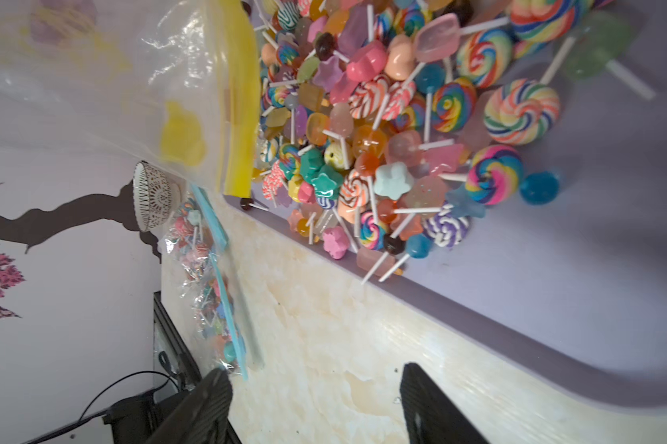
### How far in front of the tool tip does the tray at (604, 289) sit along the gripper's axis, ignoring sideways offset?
31 millimeters

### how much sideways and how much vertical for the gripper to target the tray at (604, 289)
right by 124 millimeters, then up by 15 millimeters

